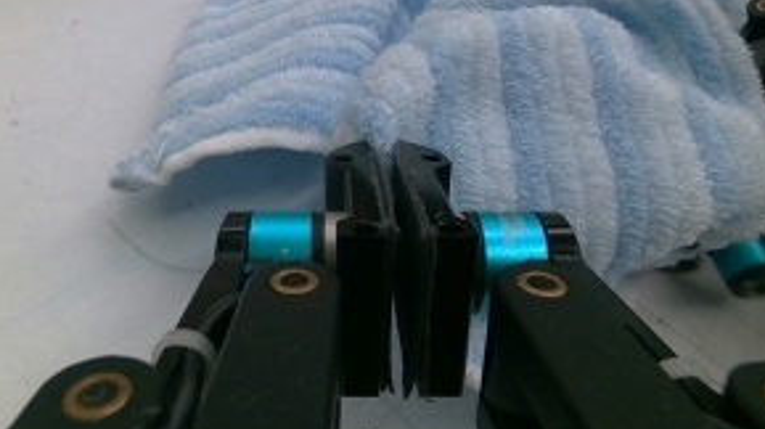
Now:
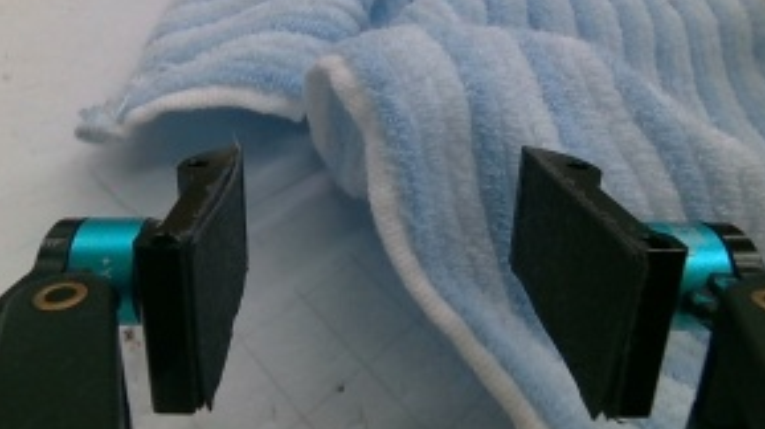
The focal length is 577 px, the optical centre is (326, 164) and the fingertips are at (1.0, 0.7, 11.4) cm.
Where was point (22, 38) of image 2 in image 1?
[28, 80]
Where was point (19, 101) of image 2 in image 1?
[30, 148]
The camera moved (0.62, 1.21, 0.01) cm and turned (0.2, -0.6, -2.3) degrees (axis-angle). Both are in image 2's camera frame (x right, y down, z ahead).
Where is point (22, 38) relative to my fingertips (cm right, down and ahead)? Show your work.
Match in image 1: (28, 80)
Lens distortion: small
Without the rotation = (28, 80) rotated by (-0.2, 0.6, 2.3) degrees = (39, 71)
Disparity in y = 71 - 38 = 33 px
Pixels from centre = 71 - 164 = -93 px
Depth = (focal length · move down - pixels from centre · move ahead) / disparity = (577 · 1.21 - (-93) · 0.01) / 33 = (698.17 - (-0.93)) / 33 = 699.1 / 33 = 21.2 cm
Right of the camera = (x - centre x) · depth / focal length = (22 - 326) · 21.2 / 577 = -11.2 cm
Down from the camera = (y - centre y) · depth / focal length = (38 - 164) · 21.2 / 577 = -4.6 cm
From the fingertips = (right, down, depth) - fingertips = (-11.2, -4.6, 21.2) - (1.0, 0.7, 11.4) = (-12.2, -5.3, 9.8) cm
Would closing now pinch that exact spot? no
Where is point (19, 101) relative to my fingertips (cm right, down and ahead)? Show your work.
Match in image 1: (30, 148)
Lens distortion: small
Without the rotation = (30, 148) rotated by (-0.2, 0.6, 2.3) degrees = (38, 138)
Disparity in y = 138 - 101 = 37 px
Pixels from centre = 138 - 164 = -26 px
Depth = (focal length · move down - pixels from centre · move ahead) / disparity = (577 · 1.21 - (-26) · 0.01) / 37 = (698.17 - (-0.26)) / 37 = 698.43 / 37 = 18.9 cm
Right of the camera = (x - centre x) · depth / focal length = (19 - 326) · 18.9 / 577 = -10.1 cm
Down from the camera = (y - centre y) · depth / focal length = (101 - 164) · 18.9 / 577 = -2.1 cm
From the fingertips = (right, down, depth) - fingertips = (-10.1, -2.1, 18.9) - (1.0, 0.7, 11.4) = (-11.1, -2.8, 7.5) cm
Would closing now pinch that exact spot? no
